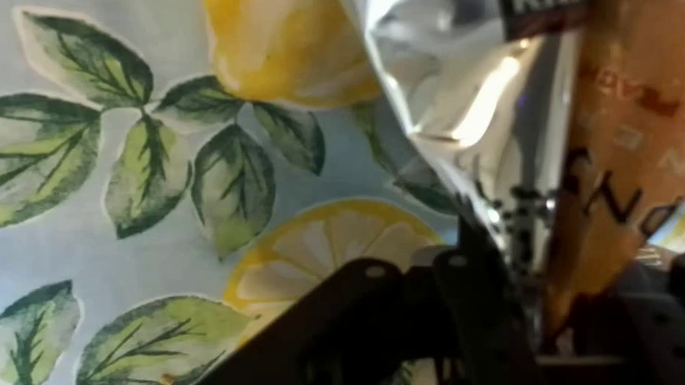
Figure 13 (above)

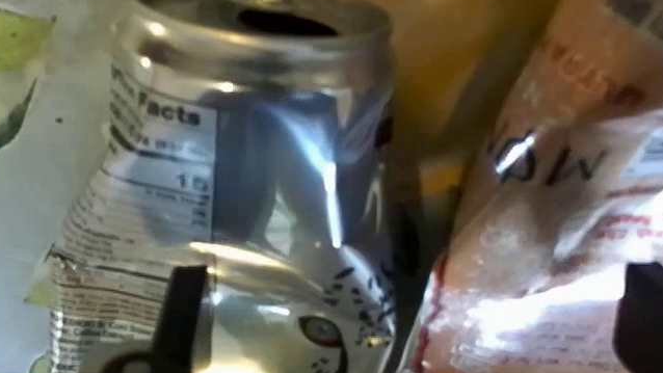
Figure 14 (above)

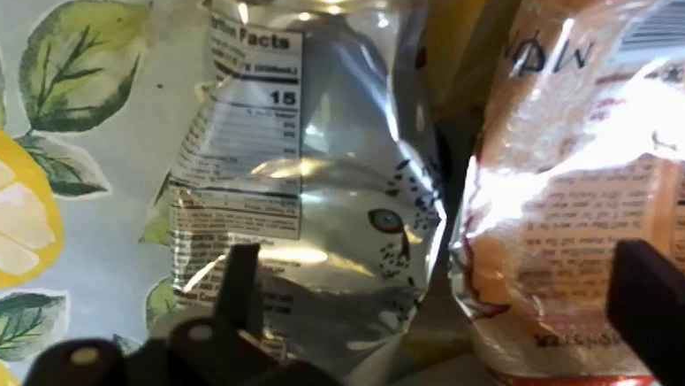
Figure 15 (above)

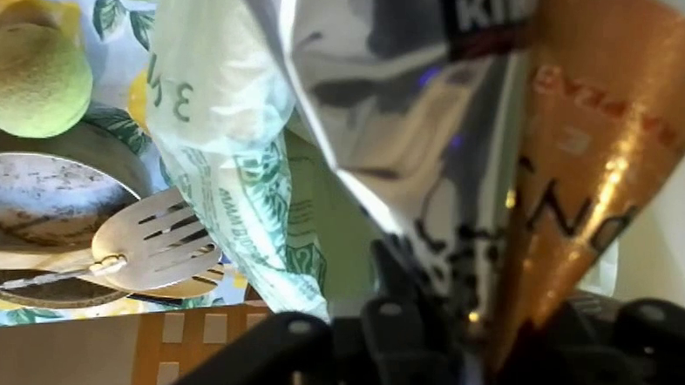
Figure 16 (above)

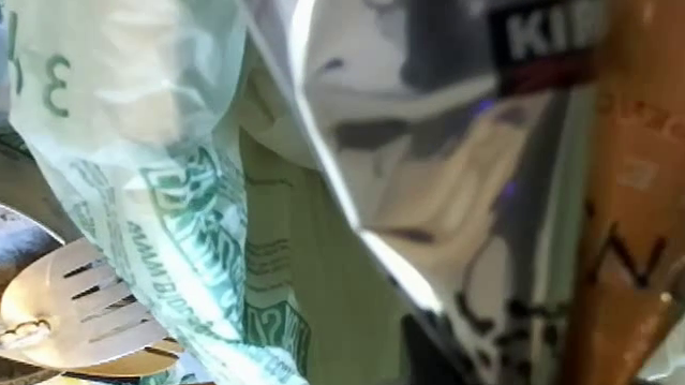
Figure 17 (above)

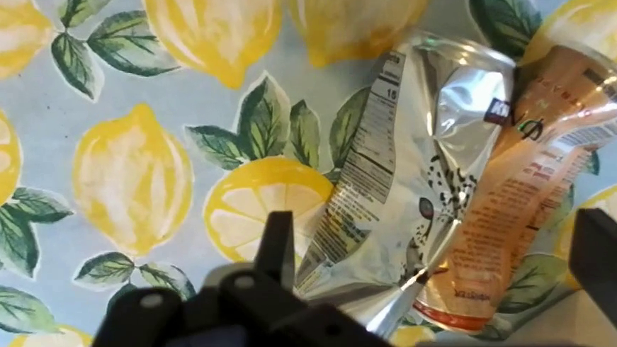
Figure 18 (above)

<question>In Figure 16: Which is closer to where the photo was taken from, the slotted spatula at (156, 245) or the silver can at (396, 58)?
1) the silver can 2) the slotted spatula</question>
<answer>1</answer>
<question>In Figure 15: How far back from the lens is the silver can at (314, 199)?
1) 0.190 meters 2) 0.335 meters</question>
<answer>1</answer>
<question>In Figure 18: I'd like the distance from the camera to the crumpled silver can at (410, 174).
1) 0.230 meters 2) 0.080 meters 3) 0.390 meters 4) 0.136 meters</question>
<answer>1</answer>
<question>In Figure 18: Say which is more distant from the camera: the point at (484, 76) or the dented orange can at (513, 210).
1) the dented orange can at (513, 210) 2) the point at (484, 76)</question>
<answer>1</answer>
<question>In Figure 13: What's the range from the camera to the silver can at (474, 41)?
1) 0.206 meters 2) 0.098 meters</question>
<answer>2</answer>
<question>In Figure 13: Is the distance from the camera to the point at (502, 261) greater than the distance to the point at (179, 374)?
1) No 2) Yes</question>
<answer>1</answer>
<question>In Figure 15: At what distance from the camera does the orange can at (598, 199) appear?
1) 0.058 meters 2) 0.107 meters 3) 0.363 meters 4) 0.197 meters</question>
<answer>4</answer>
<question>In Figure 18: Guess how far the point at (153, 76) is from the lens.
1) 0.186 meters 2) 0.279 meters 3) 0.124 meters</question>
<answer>2</answer>
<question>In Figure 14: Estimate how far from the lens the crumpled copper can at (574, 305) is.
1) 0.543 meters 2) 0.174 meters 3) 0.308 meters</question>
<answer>2</answer>
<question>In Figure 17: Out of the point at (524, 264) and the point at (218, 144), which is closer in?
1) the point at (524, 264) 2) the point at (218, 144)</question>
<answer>1</answer>
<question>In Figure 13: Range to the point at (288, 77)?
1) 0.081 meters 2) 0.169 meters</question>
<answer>2</answer>
